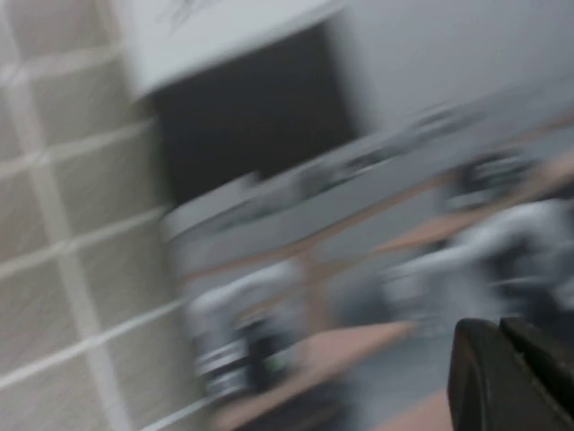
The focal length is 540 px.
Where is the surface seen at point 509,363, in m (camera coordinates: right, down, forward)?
(0.037, 0.023, 0.090)

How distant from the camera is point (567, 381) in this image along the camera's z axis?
0.283ft

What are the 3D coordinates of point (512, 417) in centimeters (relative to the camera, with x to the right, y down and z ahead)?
(3.1, 2.7, 7.4)

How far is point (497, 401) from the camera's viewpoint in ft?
0.256

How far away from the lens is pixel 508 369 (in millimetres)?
87

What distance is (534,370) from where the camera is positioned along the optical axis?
0.295 feet

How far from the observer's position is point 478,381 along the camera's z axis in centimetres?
8.8

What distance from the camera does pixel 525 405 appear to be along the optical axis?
7.7 cm

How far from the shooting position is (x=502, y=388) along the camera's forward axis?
3.22 inches

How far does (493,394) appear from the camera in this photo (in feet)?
0.263

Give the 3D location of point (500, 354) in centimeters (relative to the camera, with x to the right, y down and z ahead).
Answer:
(3.7, 2.2, 9.2)

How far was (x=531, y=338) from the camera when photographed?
0.325 feet
